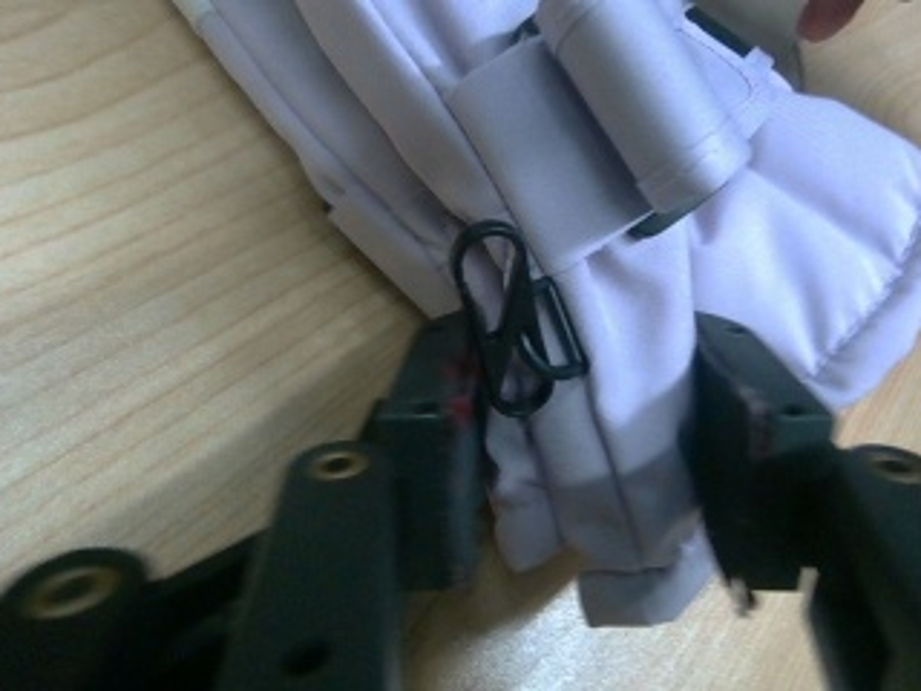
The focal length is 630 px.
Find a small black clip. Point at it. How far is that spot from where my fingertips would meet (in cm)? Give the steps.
Where the fingertips would meet: pixel (574, 387), depth: about 11.4 cm
Small black clip: pixel (510, 344), depth: about 8.6 cm
Ahead = object depth - fingertip depth = 8.6 - 11.4 = -2.8 cm
Right of the fingertips: about -1.1 cm
Down from the fingertips: about -0.8 cm
Total distance = sqrt(ahead^2 + right^2 + down^2) = sqrt((-2.8)^2 + (-1.1)^2 + (-0.8)^2) = 3.1 cm
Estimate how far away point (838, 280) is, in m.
0.116
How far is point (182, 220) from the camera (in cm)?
10.8
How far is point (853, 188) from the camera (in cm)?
12.5
